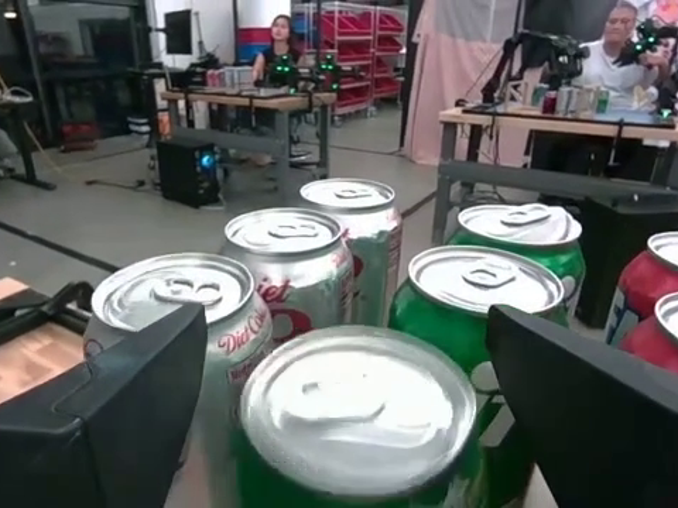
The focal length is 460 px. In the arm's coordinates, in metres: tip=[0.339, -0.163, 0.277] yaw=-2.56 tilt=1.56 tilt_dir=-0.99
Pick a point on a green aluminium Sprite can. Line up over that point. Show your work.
Green aluminium Sprite can: pixel (360, 411)
Going straight down, the gripper lands at: (359, 381)
Gap right in the image ≈ -0.001 m
Gap up in the image ≈ -0.009 m
Image right, in the arm's axes = (cos(yaw), sin(yaw)) = (cos(-2.56), sin(-2.56)) = (-0.836, -0.549)
Image up, in the arm's axes = (-sin(yaw), cos(yaw)) = (0.549, -0.836)
Move = gap right × image right + gap up × image up = -0.001 × (-0.836, -0.549) + (-0.009) × (0.549, -0.836) = (-0.004, 0.008) m
Goal = tip + move = (0.339, -0.163) + (-0.004, 0.008) = (0.335, -0.155) m
Length of the move = √((-0.004)² + 0.008²) = 0.009 m
Lined up before the move (within 0.02 m)? 0.009 < 0.02, so yes
